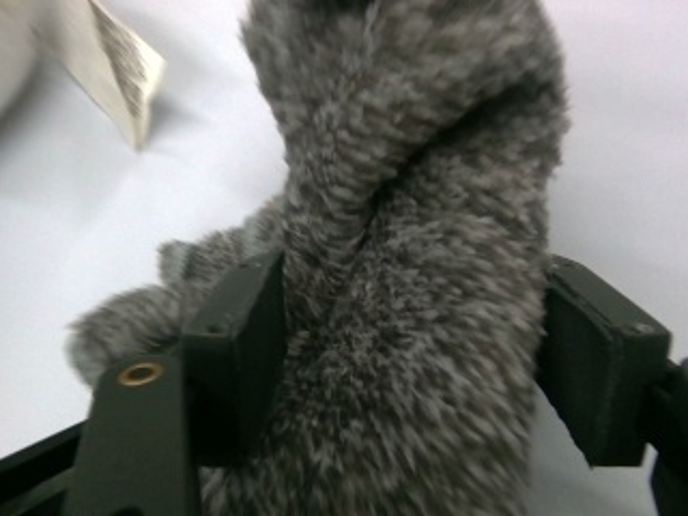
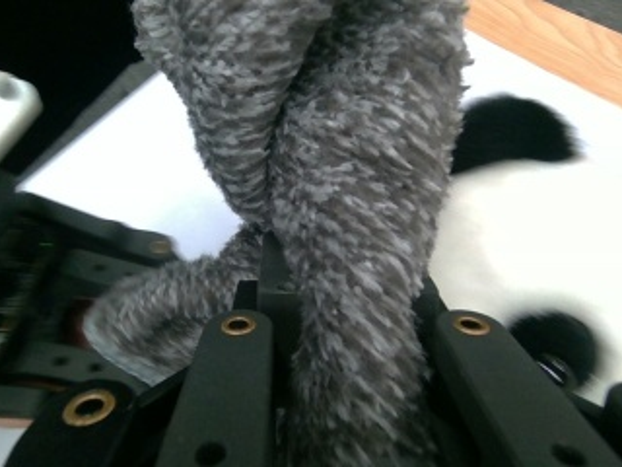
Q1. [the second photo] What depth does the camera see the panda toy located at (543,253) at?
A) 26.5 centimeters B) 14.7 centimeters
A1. A)

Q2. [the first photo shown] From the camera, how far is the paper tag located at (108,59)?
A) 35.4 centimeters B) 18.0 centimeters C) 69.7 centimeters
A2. B)

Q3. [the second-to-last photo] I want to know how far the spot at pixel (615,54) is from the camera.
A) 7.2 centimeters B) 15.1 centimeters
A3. B)

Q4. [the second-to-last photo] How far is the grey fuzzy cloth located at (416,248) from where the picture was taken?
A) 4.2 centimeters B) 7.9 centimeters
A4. B)

